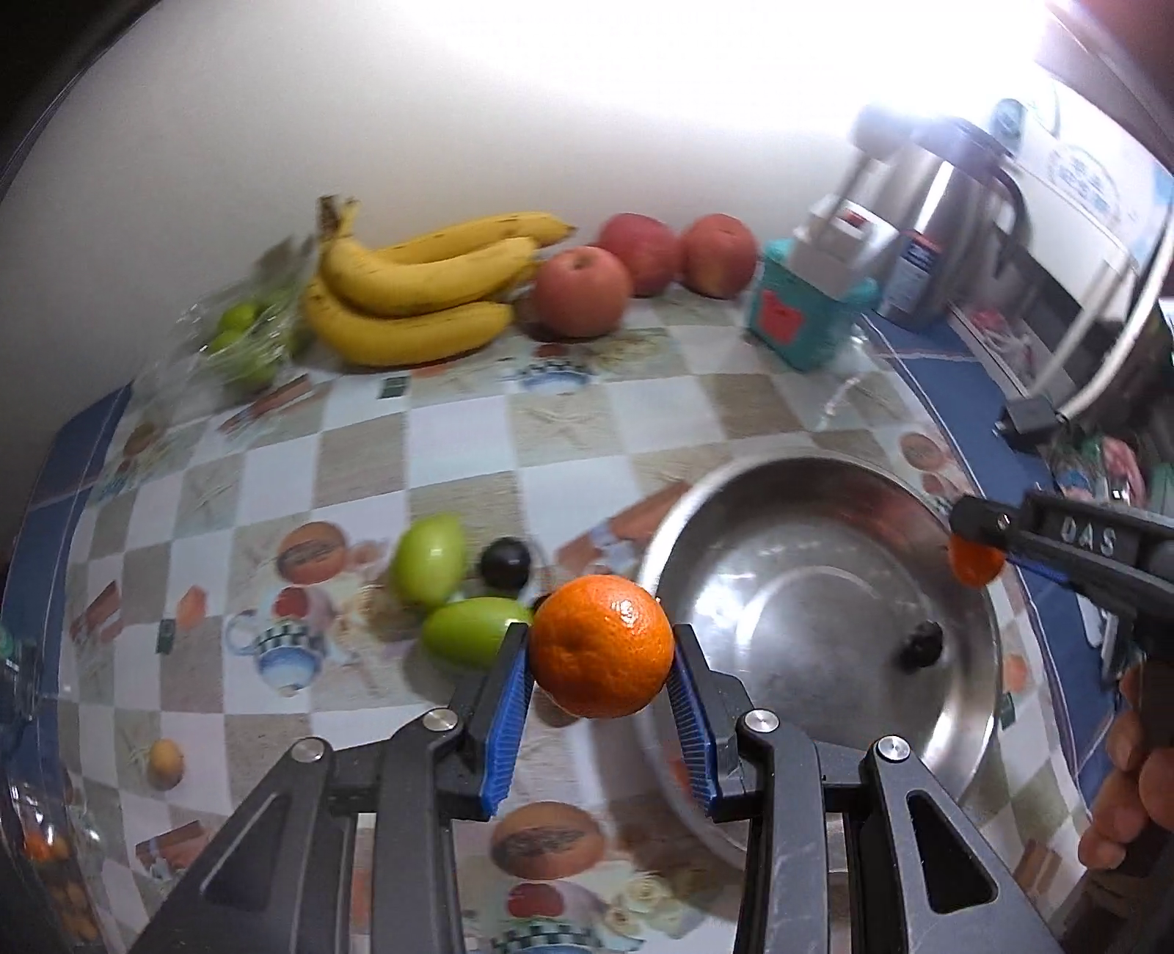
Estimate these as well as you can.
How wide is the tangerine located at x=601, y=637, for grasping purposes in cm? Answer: That'd be about 3.5 cm.
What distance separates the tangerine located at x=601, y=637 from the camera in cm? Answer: I'd say 9.7 cm.
